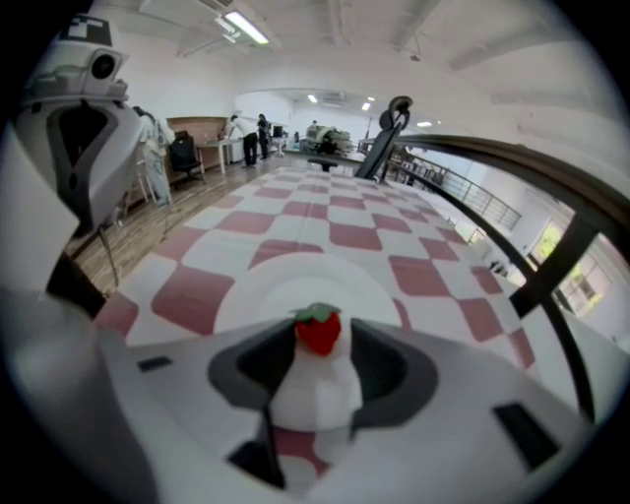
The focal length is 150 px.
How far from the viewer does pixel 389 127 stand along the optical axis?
0.57 m

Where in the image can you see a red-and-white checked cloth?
(325,221)

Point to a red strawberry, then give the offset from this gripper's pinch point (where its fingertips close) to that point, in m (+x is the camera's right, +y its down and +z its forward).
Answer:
(318, 332), offset (0.007, 0.013, -0.001)

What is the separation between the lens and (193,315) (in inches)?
4.95

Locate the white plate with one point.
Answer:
(258, 285)
